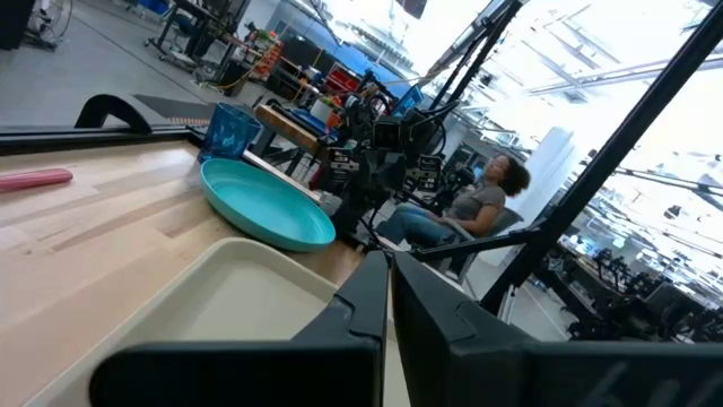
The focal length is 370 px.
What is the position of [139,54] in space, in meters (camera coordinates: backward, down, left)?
(-4.311, -1.801, 2.672)

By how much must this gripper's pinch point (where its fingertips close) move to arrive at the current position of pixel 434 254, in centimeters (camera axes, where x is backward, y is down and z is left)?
(-64.2, 8.1, -13.4)

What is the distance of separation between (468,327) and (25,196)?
0.443 m

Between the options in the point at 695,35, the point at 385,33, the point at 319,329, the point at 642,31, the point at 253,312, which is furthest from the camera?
the point at 385,33

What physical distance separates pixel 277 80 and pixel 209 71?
0.959m

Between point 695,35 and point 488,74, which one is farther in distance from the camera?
point 488,74

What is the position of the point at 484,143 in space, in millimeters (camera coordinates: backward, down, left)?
(-5060, -875, -1663)

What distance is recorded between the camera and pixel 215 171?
2.054 feet

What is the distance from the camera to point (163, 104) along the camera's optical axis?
343.9cm

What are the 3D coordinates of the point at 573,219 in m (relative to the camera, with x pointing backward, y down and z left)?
(-0.715, 0.027, -0.412)

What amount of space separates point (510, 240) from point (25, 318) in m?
0.713

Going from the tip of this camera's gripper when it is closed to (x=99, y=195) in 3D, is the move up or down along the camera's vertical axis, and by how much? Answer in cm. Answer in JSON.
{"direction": "up", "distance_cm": 3.2}

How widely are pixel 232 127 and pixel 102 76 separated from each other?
3386 mm

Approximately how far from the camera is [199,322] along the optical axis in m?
0.333

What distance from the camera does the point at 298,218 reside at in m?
0.686

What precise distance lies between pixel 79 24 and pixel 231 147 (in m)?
4.880

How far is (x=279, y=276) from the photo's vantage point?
474 millimetres

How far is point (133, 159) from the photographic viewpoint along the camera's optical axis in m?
0.525

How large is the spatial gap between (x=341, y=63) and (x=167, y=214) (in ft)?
15.730

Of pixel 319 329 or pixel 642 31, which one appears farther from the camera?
pixel 642 31

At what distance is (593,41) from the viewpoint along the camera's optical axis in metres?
3.575

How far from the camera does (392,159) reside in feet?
2.058

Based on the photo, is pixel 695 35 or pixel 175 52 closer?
pixel 695 35

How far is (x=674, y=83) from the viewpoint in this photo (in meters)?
0.657

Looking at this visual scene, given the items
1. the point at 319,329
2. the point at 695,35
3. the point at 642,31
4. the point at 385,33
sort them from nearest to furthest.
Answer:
the point at 319,329 → the point at 695,35 → the point at 642,31 → the point at 385,33

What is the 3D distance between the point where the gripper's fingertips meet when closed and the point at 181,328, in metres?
0.281

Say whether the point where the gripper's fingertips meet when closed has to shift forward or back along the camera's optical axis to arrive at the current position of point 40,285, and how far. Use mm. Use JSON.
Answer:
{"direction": "forward", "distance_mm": 166}
